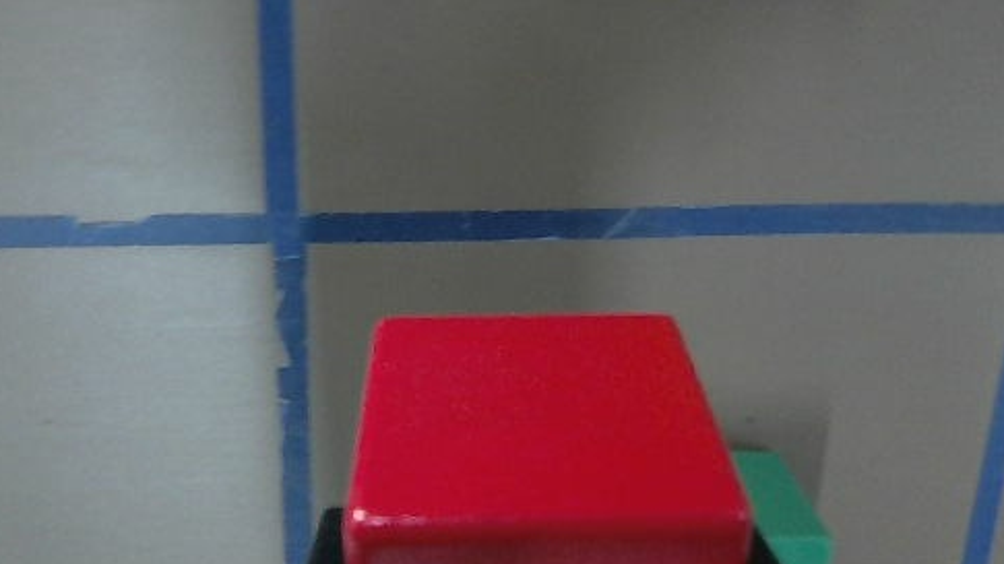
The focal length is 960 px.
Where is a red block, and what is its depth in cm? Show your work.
Location: (546, 529)
Edges: (348, 510), (746, 510)
Apparent span = 746 - 348 = 398 px
Real span ≈ 5.0 cm
Depth = focal length * real span / apparent span = 960 * 5.0 / 398 = 12.1 cm
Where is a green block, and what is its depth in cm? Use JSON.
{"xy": [790, 523], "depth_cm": 28.4}
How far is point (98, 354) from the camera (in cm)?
30.4
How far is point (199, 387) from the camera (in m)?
0.309
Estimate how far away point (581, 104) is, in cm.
28.8
